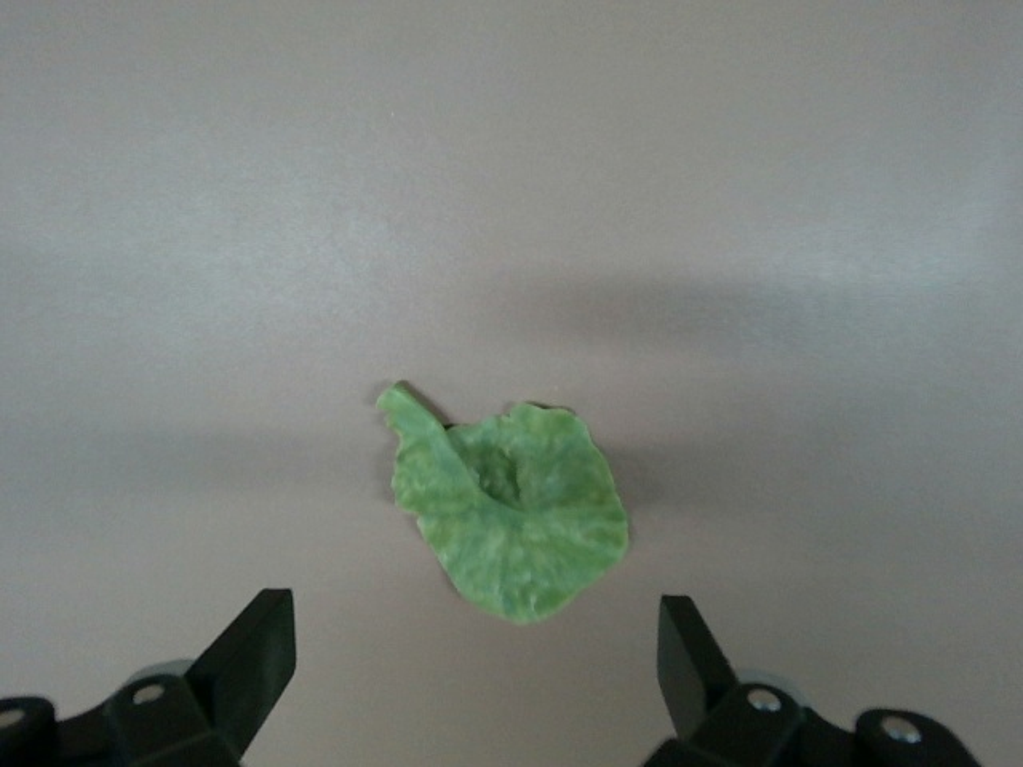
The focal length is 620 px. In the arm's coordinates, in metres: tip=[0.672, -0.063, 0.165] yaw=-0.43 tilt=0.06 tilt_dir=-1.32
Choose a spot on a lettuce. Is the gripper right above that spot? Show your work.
Lettuce: pixel (509, 494)
Where the gripper would land: (484, 468)
Offset right in the image ≈ 0.012 m
Offset up in the image ≈ -0.014 m
Image right, in the arm's axes = (cos(yaw), sin(yaw)) = (cos(-0.43), sin(-0.43)) = (0.909, -0.417)
Image up, in the arm's axes = (-sin(yaw), cos(yaw)) = (0.417, 0.909)
Move = offset right × image right + offset up × image up = 0.012 × (0.909, -0.417) + (-0.014) × (0.417, 0.909) = (0.005, -0.018) m
Target = tip + move = (0.672, -0.063) + (0.005, -0.018) = (0.677, -0.081) m
Distance to move = √(0.005² + (-0.018)²) = 0.019 m
Lined up (within 0.02 m)? 0.019 < 0.02, so yes
